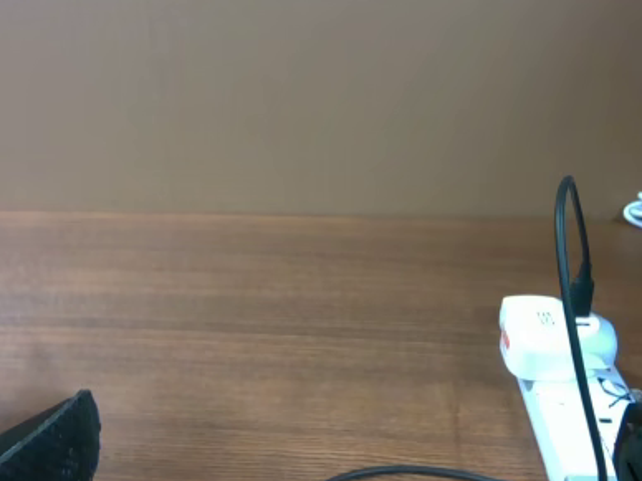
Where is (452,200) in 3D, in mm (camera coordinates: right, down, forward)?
(157, -47, 627)

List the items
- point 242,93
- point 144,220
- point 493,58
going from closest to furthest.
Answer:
point 493,58
point 242,93
point 144,220

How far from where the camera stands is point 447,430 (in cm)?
33.8

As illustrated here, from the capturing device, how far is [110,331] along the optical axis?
44.5 centimetres

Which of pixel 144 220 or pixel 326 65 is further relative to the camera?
pixel 144 220

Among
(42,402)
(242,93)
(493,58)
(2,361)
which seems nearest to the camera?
(42,402)

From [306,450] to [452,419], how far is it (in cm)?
9.6

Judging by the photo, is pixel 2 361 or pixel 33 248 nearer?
pixel 2 361

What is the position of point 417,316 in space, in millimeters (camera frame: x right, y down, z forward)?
(82, 64, 450)

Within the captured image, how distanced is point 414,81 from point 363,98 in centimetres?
5.8

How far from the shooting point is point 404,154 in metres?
0.61

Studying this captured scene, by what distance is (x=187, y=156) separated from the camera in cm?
62.9

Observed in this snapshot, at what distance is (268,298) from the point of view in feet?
1.59

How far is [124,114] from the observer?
613 millimetres

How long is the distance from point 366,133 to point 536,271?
23.7 centimetres

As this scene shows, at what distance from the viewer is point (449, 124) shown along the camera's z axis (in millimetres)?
588

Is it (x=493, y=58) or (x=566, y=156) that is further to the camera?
(x=566, y=156)

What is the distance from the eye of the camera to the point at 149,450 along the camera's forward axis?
0.33 meters

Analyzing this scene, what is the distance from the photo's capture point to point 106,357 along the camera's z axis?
414mm

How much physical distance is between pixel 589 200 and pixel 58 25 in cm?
62.1

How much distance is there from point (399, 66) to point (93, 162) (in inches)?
14.52

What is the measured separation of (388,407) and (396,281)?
0.16 metres

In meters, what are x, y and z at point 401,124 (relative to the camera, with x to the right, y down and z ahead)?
(0.090, -0.129, 0.592)
